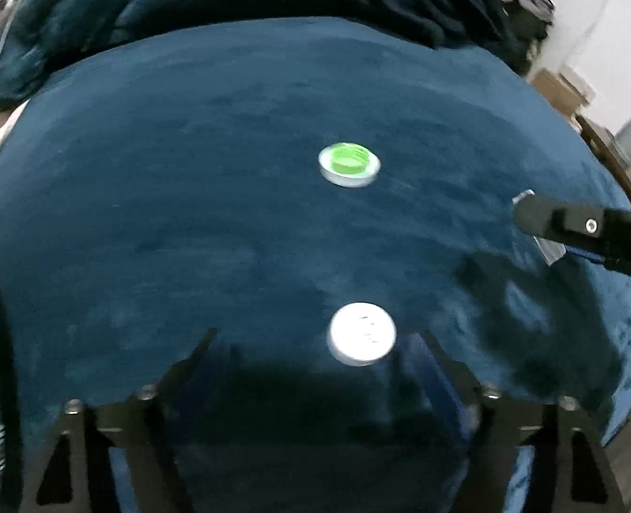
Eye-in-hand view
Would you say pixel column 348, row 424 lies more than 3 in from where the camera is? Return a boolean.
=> true
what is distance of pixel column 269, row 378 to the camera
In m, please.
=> I'd estimate 0.136 m.
